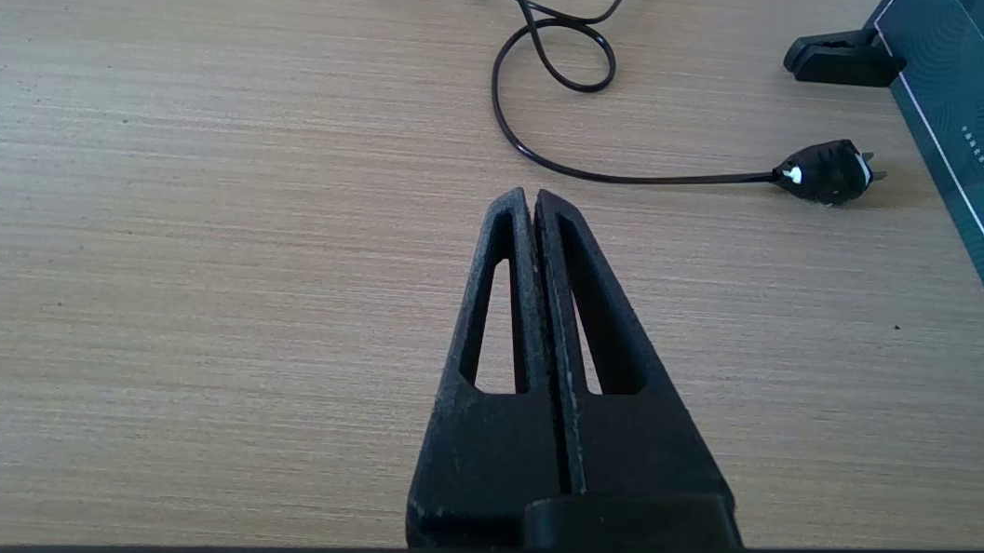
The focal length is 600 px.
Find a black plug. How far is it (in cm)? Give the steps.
Location: (828, 175)
Edge pixels: (783, 188), (870, 160)
Apparent size = sqrt((870 - 783)^2 + (188 - 160)^2) = 91 px
True size ≈ 4.4 cm
Depth = focal length * true size / apparent size = 600 * 4.4 / 91 = 29.0 cm
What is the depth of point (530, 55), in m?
0.351
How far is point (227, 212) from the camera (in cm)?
28.0
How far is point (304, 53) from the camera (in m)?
0.343
